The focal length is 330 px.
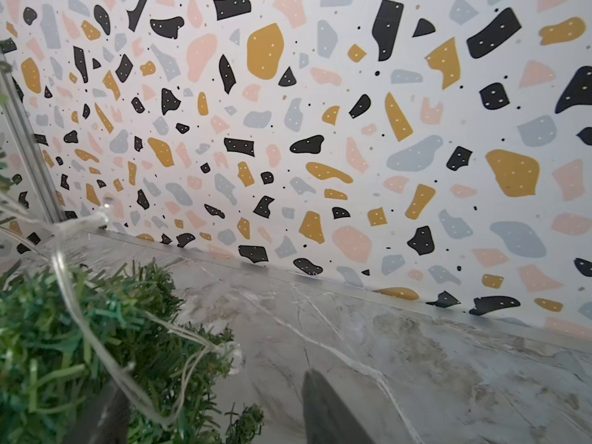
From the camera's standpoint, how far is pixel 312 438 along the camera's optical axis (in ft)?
0.308

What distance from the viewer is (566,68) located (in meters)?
0.388

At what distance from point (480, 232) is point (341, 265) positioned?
0.187 m

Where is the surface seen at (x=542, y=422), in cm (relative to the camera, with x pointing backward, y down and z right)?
(-40.9, 18.2, 23.3)

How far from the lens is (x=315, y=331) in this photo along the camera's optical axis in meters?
0.486

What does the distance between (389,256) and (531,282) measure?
159 millimetres

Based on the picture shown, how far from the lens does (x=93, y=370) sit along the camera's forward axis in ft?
0.333

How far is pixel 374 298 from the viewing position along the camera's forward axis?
54.3 cm

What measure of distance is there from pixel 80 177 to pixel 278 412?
23.75 inches

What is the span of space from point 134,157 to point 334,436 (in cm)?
62.3

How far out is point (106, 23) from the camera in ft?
1.550

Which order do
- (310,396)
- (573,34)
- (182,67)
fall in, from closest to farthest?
(310,396) < (573,34) < (182,67)

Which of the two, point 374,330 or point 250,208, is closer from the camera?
point 374,330

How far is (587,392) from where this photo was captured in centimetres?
43.8

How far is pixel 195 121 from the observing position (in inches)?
20.49

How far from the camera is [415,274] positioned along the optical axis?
0.547 metres

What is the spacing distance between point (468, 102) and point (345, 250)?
0.244 metres

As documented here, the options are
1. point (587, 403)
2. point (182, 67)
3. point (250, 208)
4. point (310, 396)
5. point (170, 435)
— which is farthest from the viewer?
point (250, 208)

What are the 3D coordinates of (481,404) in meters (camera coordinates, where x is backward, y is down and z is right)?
(-0.419, 0.176, 0.185)

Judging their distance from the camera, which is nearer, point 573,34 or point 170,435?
point 170,435

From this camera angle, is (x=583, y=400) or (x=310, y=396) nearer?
(x=310, y=396)

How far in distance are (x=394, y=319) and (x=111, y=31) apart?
59.1 cm

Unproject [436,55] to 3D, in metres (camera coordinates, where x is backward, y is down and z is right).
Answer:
(-0.405, -0.173, 0.149)
